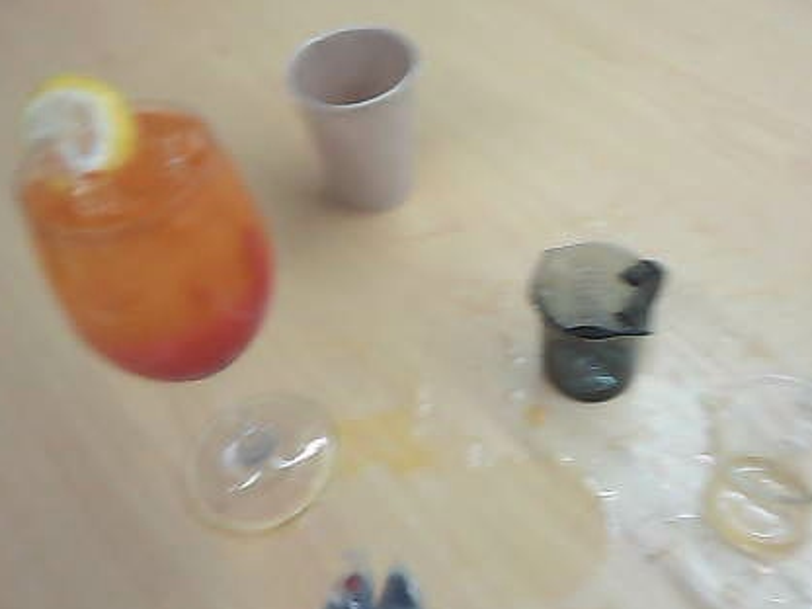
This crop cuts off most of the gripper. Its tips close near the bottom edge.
range to the goblet seen at (149, 250) from gripper tips - 0.212 meters
